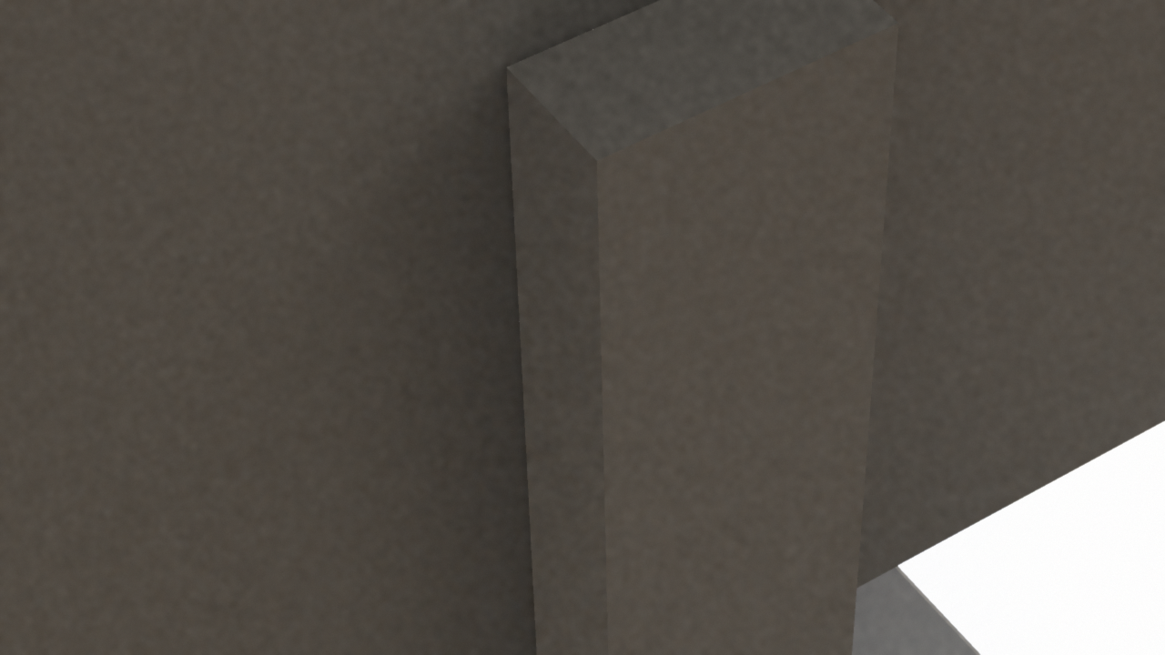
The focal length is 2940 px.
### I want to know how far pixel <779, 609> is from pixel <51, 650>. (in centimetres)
Approximately 14 cm.

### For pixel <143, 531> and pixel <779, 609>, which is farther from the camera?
Pixel <779, 609> sits farther back.

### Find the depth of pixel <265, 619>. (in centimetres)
Roughly 50 cm from the viewpoint.

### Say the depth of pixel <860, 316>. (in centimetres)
I'd say 49 cm.

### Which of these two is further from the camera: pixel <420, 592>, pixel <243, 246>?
Pixel <420, 592> is the more distant one.

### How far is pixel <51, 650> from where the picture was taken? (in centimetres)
About 47 cm.

